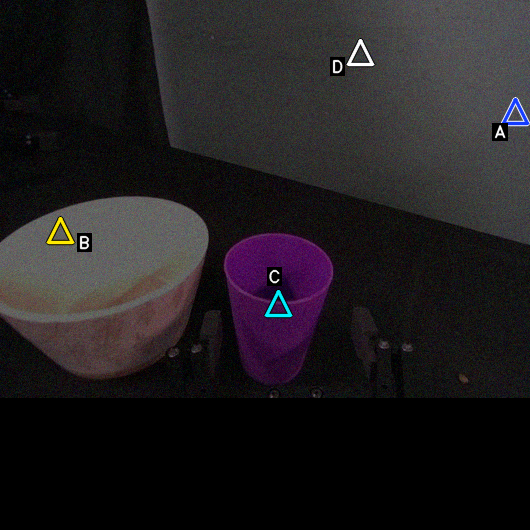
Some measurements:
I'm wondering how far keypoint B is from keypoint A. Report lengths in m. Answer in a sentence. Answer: A straight line from keypoint A to keypoint B would be 0.694 metres long.
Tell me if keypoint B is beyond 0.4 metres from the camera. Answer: no
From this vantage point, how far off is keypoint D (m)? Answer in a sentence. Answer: From the lens, keypoint D is about 0.653 metres away.
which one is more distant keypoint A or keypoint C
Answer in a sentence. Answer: Of keypoint A and keypoint C, the one farther from the camera is keypoint A.
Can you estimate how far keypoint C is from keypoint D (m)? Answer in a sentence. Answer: A string stretched from keypoint D to keypoint C would measure 0.630 metres.
